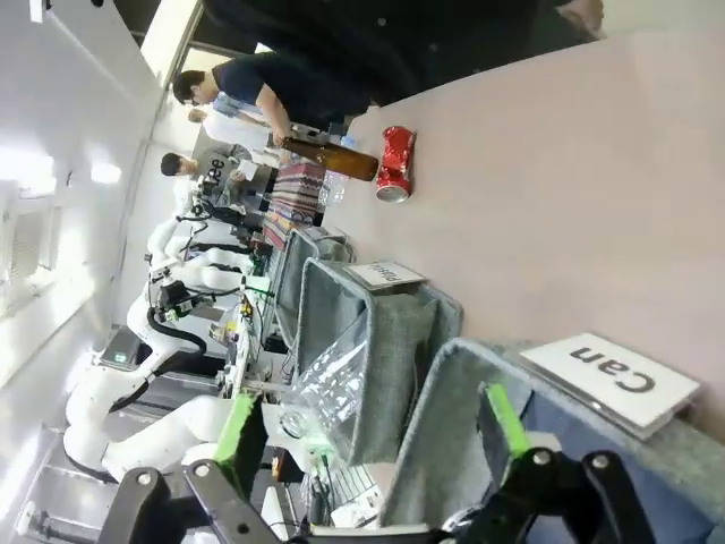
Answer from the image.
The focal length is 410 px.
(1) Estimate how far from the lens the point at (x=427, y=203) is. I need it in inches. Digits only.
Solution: 22.7
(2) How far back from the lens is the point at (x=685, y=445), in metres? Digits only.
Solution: 0.154
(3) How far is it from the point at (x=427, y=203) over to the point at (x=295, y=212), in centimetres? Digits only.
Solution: 189.4
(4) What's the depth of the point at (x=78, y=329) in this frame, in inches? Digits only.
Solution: 150.5
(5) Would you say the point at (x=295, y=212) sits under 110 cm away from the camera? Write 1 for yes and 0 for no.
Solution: 0
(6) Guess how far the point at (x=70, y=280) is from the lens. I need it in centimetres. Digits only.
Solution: 336.0
